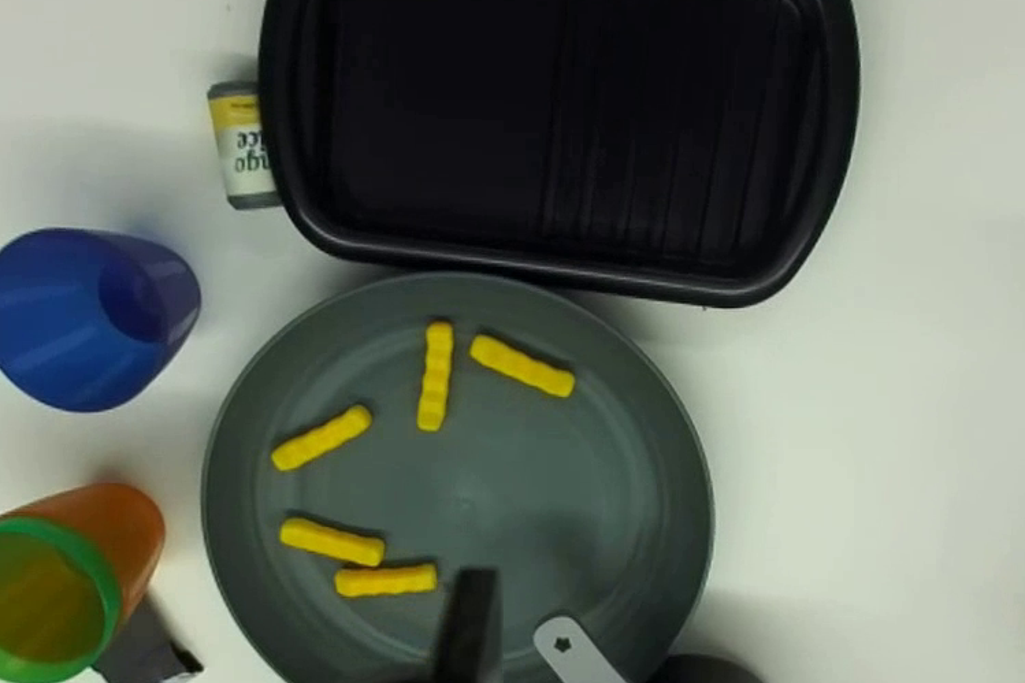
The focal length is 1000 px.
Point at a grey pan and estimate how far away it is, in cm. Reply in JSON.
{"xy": [553, 487], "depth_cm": 51.8}
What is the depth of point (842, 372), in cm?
50.2
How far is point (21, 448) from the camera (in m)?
0.528
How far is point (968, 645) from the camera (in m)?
0.548
